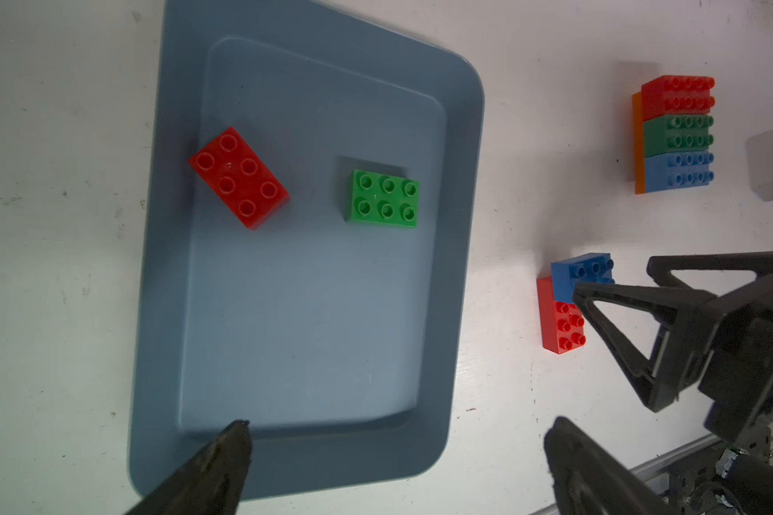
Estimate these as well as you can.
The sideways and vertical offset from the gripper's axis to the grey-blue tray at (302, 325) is 0.071 meters left and 0.046 meters down.
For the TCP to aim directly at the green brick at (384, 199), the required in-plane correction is 0.012 meters left and 0.031 meters up.
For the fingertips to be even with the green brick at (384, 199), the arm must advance 0.142 meters.
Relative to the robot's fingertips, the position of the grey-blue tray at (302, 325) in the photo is higher.
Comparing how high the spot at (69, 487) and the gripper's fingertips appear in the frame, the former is lower.
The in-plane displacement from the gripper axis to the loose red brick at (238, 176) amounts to 0.097 meters left and 0.050 meters up.
